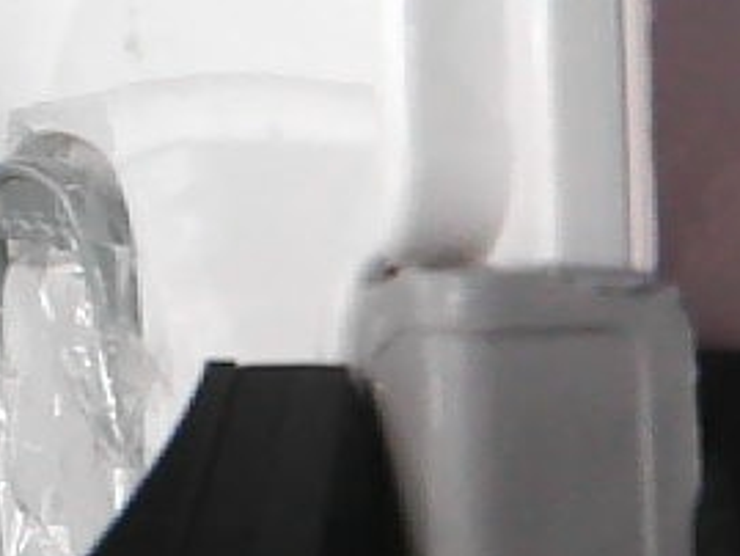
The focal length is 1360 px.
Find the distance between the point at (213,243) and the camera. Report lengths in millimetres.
157
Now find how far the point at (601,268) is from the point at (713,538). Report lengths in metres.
0.022
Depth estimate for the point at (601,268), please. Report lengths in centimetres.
10.5
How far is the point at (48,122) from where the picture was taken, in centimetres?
20.5
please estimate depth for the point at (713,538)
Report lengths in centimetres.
9.4
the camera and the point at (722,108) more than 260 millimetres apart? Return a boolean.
False
